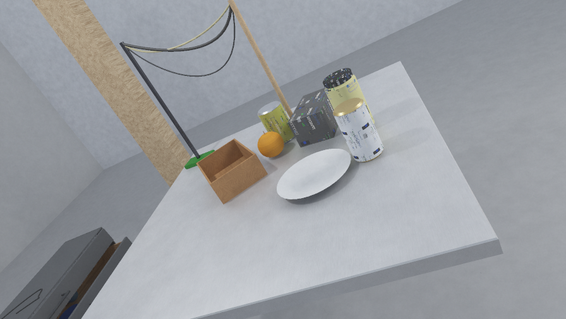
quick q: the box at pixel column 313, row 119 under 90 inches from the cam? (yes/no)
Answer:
yes
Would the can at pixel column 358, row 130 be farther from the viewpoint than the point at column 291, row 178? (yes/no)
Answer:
no
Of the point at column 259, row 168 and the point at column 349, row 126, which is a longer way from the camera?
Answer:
point at column 259, row 168
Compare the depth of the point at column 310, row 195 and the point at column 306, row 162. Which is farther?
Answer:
point at column 306, row 162
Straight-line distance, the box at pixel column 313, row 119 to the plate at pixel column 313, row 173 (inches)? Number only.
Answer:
6.7
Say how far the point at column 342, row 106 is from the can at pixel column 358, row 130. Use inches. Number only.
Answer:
2.5
